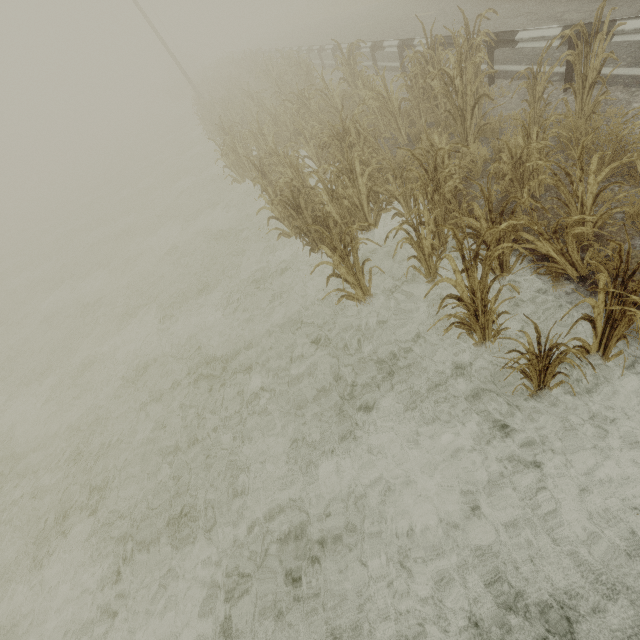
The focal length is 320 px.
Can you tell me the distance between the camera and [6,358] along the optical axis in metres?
11.6

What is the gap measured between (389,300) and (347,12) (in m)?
31.4

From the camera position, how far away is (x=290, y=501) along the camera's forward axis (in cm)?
413

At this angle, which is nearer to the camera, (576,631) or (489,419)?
(576,631)

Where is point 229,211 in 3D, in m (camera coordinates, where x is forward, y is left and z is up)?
(11.20, 3.17, 3.80)

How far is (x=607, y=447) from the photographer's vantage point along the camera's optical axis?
313cm

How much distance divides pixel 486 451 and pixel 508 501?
498mm

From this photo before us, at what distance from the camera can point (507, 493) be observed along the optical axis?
324cm

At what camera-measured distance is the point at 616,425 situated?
320 cm

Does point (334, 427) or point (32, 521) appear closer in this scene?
point (334, 427)

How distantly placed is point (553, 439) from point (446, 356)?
1484 millimetres

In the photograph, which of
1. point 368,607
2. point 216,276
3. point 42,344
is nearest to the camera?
point 368,607

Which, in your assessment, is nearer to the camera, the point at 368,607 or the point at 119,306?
the point at 368,607

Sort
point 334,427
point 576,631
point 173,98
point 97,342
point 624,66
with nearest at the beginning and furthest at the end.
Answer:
point 576,631 < point 334,427 < point 624,66 < point 97,342 < point 173,98

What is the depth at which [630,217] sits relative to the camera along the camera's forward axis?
394 cm

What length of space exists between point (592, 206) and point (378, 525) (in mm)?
4375

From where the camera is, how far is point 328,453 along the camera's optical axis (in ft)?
14.1

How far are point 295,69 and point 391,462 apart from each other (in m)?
15.6

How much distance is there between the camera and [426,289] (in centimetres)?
530

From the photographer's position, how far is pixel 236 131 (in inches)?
458

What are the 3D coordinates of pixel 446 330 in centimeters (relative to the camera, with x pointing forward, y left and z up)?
(401, -158, -13)

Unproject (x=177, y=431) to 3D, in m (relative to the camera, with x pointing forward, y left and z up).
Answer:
(5.77, 2.57, -2.01)
